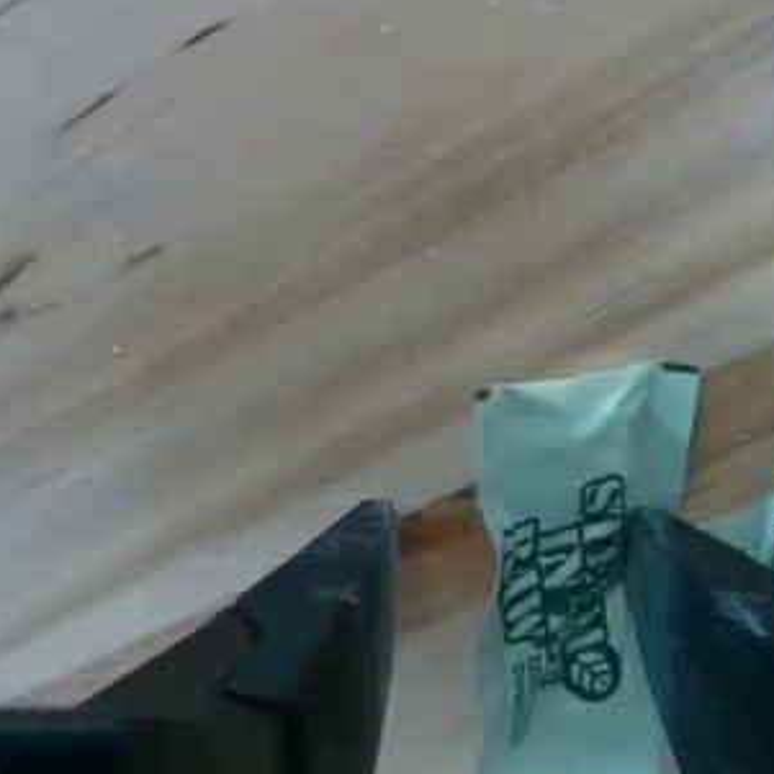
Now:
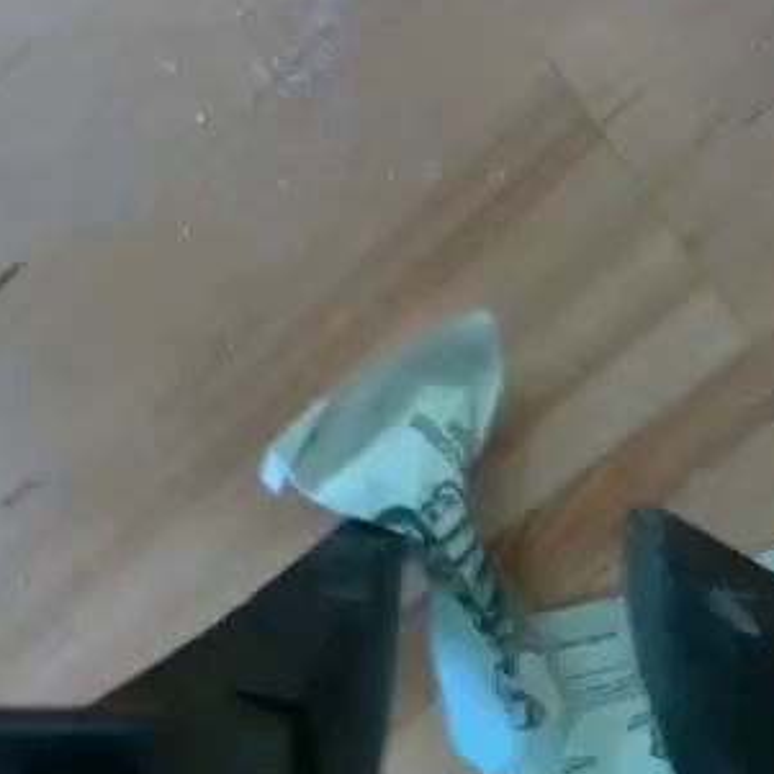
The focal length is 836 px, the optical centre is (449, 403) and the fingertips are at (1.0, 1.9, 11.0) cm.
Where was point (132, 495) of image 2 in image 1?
[256, 280]
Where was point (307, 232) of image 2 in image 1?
[502, 54]
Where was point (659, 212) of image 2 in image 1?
out of view
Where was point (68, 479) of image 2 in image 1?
[198, 247]
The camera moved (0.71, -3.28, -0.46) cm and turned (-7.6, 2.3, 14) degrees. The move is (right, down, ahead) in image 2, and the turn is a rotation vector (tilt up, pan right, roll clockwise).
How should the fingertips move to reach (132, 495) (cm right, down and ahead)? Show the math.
Same point in image 1: (256, 280)
Lens distortion: small
Corrected for the turn = (256, 280) rotated by (7.6, -2.3, -14) degrees = (176, 220)
Shift in y = 220 - 495 = -275 px
Pixels from centre = 220 - 403 = -183 px
Depth = (focal length · move down - pixels from centre · move ahead) / shift = (836 · (-3.28) - (-183) · (-0.46)) / (-275) = (-2742.08 - 84.18) / (-275) = -2826.26 / (-275) = 10.3 cm
Right of the camera = (x - centre x) · depth / focal length = (132 - 449) · 10.3 / 836 = -3.9 cm
Down from the camera = (y - centre y) · depth / focal length = (495 - 403) · 10.3 / 836 = 1.1 cm
From the fingertips = (right, down, depth) - fingertips = (-3.9, 1.1, 10.3) - (1.0, 1.9, 11.0) = (-4.9, -0.8, -0.7) cm
Between the fingers? maybe
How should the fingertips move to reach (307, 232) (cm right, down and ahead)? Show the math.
Same point in image 1: (502, 54)
Lens distortion: small
Corrected for the turn = (502, 54) rotated by (7.6, -2.3, -14) degrees = (365, -82)
Shift in y = -82 - 232 = -314 px
Pixels from centre = -82 - 403 = -485 px
Depth = (focal length · move down - pixels from centre · move ahead) / shift = (836 · (-3.28) - (-485) · (-0.46)) / (-314) = (-2742.08 - 223.1) / (-314) = -2965.18 / (-314) = 9.4 cm
Right of the camera = (x - centre x) · depth / focal length = (307 - 449) · 9.4 / 836 = -1.6 cm
Down from the camera = (y - centre y) · depth / focal length = (232 - 403) · 9.4 / 836 = -1.9 cm
From the fingertips = (right, down, depth) - fingertips = (-1.6, -1.9, 9.4) - (1.0, 1.9, 11.0) = (-2.6, -3.8, -1.6) cm
Between the fingers? no
